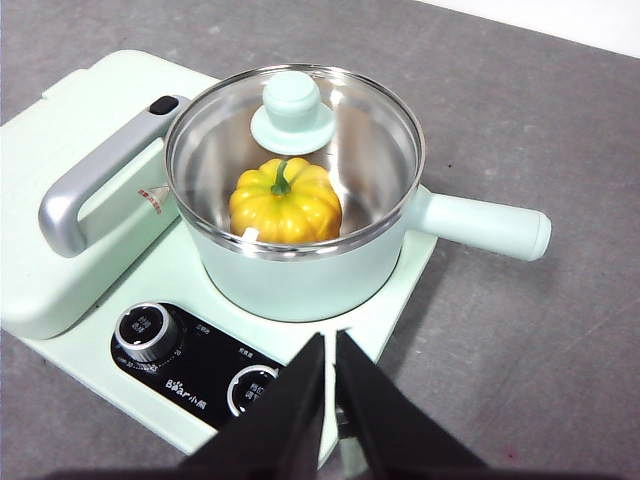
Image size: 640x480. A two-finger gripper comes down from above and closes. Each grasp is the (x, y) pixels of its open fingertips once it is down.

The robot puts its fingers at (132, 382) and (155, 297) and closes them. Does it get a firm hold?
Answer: No

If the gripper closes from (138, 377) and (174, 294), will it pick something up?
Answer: No

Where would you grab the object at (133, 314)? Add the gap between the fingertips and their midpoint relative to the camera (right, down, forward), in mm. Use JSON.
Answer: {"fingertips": [[114, 302], [184, 380]], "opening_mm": 78, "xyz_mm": [-116, 65, 292]}

